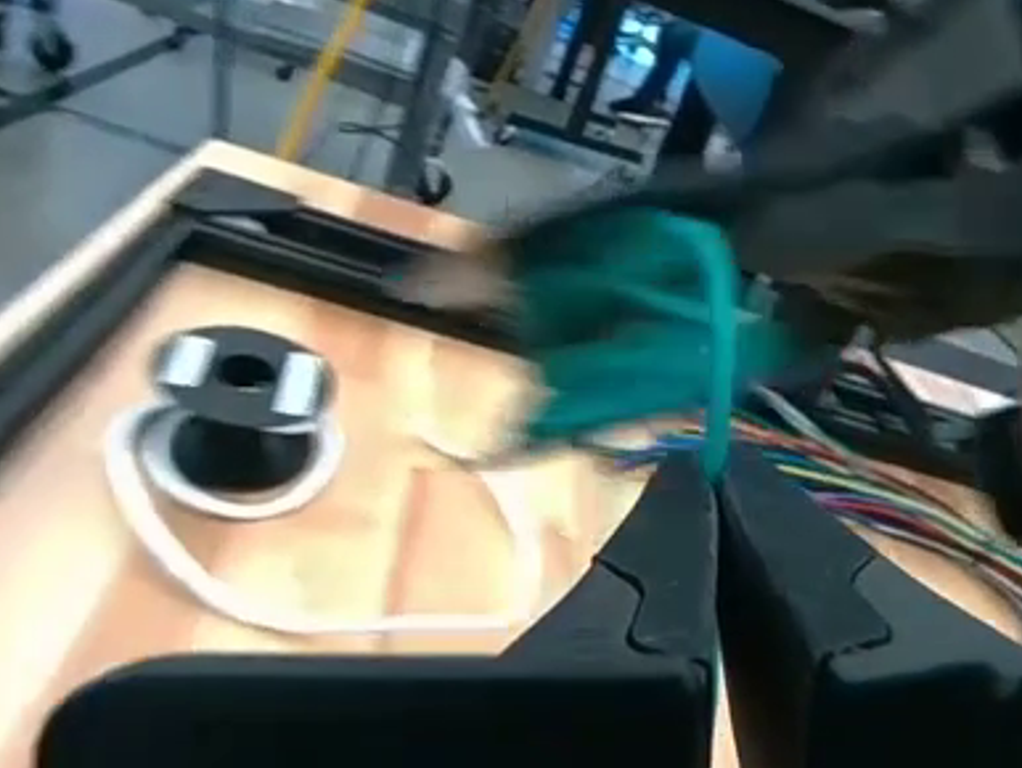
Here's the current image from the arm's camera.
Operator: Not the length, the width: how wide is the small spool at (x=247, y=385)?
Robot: about 5.2 cm
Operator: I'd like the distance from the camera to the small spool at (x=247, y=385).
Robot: about 34.5 cm
